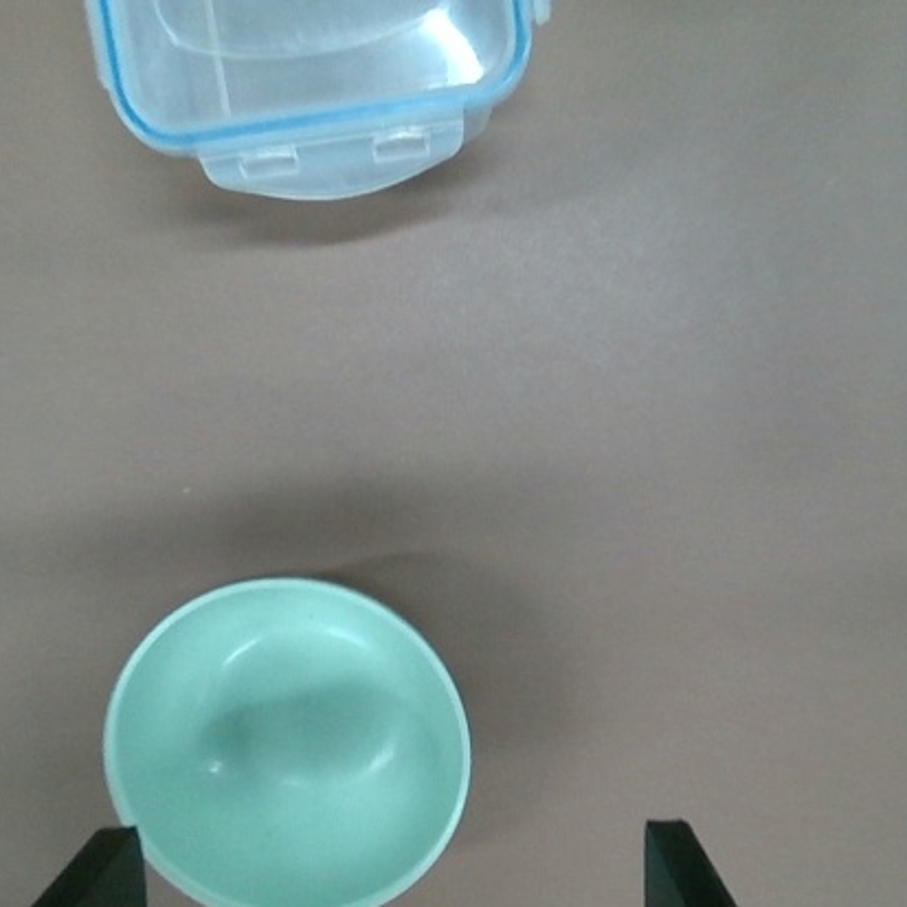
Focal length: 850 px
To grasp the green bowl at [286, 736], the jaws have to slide left.
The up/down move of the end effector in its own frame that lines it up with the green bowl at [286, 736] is 5 centimetres down.
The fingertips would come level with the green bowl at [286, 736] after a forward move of 18 centimetres.
